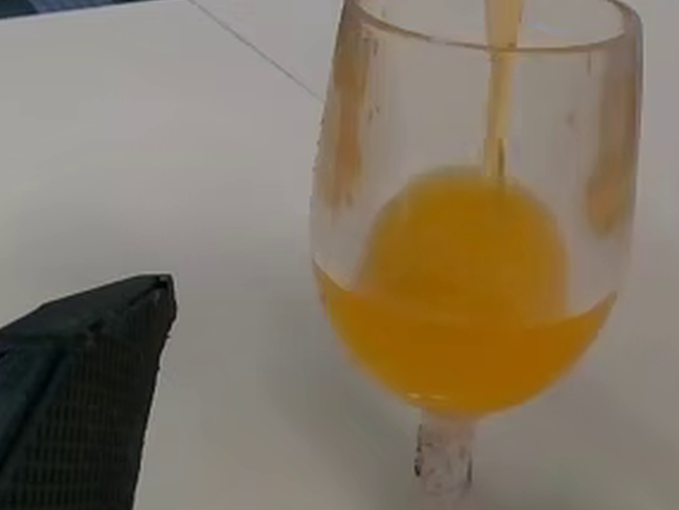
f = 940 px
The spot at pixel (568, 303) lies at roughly 18.4 centimeters from the camera.
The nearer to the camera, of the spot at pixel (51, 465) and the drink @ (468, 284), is the spot at pixel (51, 465).
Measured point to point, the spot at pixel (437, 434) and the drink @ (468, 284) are 5.8 centimeters apart.
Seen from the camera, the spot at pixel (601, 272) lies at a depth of 19.0 centimeters.
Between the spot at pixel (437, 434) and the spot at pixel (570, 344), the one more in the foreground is the spot at pixel (570, 344).
